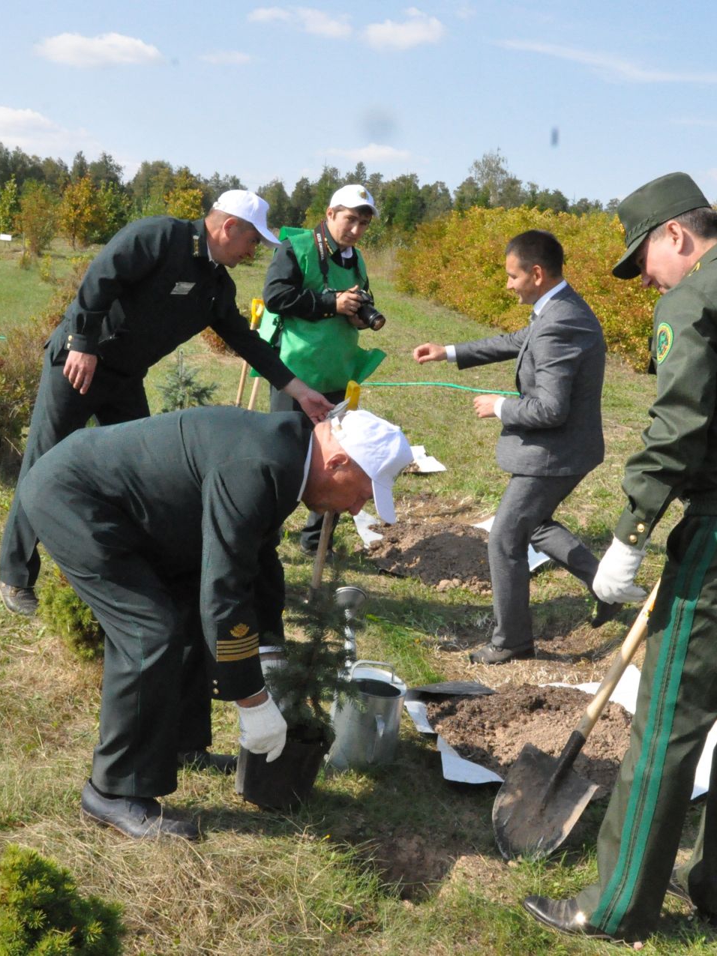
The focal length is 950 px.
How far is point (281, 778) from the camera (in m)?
3.082
